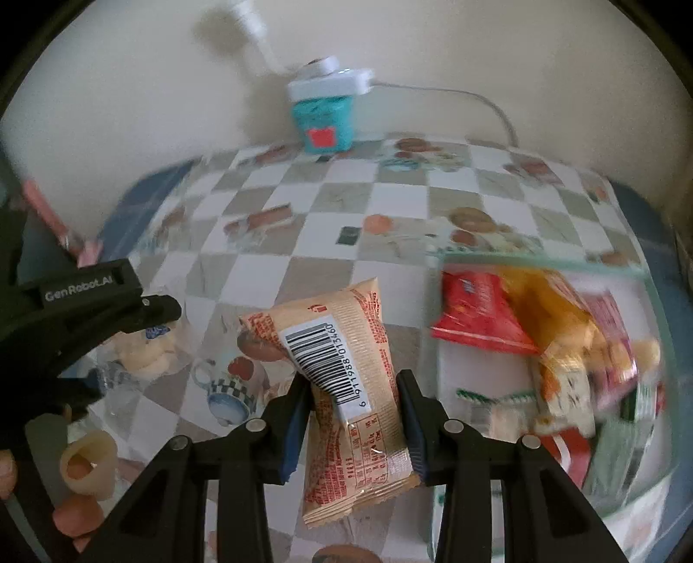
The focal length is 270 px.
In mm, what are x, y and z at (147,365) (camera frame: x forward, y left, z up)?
(128, 128, -38)

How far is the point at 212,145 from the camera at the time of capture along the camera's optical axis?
42.3cm

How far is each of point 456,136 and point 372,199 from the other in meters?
0.218

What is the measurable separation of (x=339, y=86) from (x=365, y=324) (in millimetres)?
334

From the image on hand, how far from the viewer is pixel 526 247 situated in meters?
0.233

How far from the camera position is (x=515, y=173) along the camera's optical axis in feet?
0.960

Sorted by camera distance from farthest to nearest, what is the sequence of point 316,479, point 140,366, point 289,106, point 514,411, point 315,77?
1. point 289,106
2. point 315,77
3. point 514,411
4. point 140,366
5. point 316,479

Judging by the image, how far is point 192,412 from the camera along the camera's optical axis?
0.643 feet

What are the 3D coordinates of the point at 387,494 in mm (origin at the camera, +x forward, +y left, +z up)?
(90, -15, -79)

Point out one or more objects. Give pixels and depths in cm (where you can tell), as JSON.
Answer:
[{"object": "orange barcode packet", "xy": [346, 389], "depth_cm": 8.8}, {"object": "red bag", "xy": [471, 312], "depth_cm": 16.0}, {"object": "pale green tray", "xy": [438, 510]}]

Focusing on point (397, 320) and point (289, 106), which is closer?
point (397, 320)

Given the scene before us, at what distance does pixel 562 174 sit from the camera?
28.4 centimetres

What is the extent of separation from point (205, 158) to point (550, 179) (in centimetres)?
63.0

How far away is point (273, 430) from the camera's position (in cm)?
7.8

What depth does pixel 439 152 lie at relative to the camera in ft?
1.076

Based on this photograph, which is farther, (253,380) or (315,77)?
(315,77)

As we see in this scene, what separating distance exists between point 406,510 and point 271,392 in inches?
5.44

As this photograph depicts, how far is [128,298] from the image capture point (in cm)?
8.7
